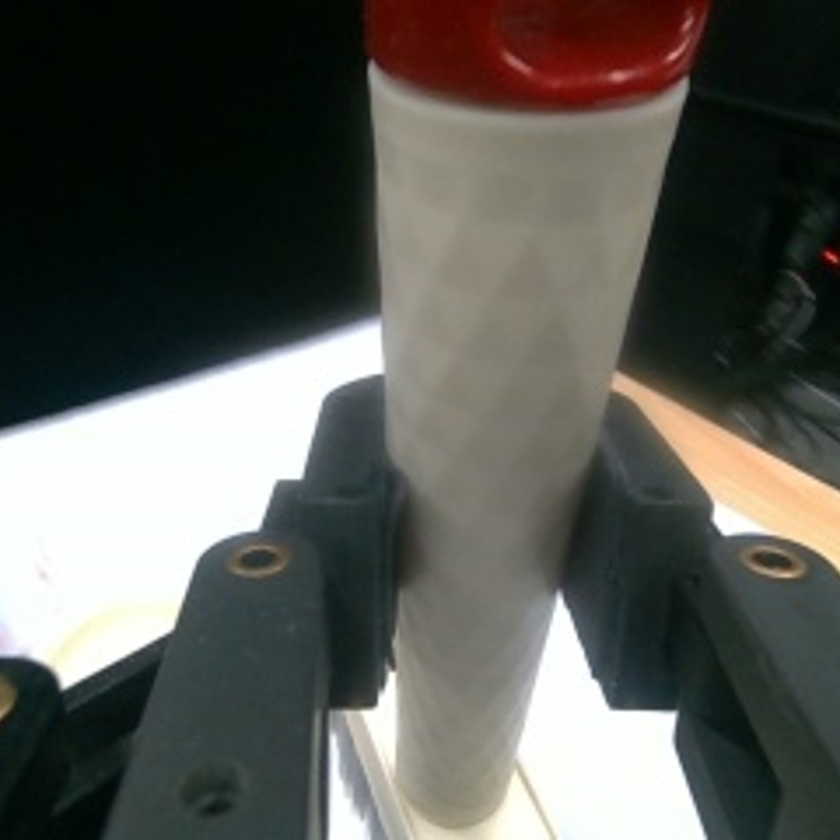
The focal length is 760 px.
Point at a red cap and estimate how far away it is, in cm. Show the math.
Location: (526, 36)
Edges: (372, 56), (691, 56)
Apparent size = 691 - 372 = 319 px
Real size ~ 2.4 cm
Depth = focal length * real size / apparent size = 760 * 2.4 / 319 = 5.7 cm
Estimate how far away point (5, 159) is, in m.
0.659
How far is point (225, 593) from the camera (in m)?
0.067
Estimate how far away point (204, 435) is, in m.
0.438
